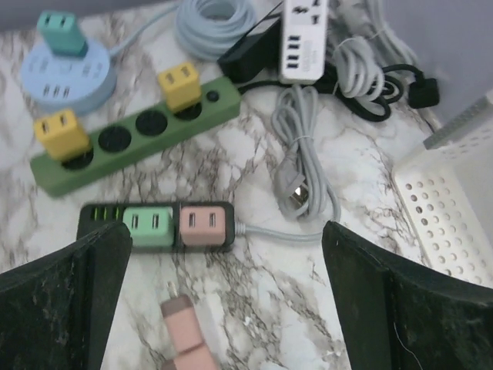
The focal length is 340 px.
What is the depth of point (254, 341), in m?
0.331
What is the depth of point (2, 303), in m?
0.070
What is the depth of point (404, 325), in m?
0.076
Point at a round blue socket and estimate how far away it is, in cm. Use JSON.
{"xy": [67, 73], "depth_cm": 41.2}
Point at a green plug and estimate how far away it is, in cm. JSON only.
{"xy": [151, 224], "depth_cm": 29.4}
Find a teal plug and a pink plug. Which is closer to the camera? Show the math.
Teal plug: pixel (62, 31), depth ≈ 38.0 cm
Pink plug: pixel (201, 223), depth ≈ 29.6 cm
Depths: 29.6 < 38.0
Closer to the camera: pink plug
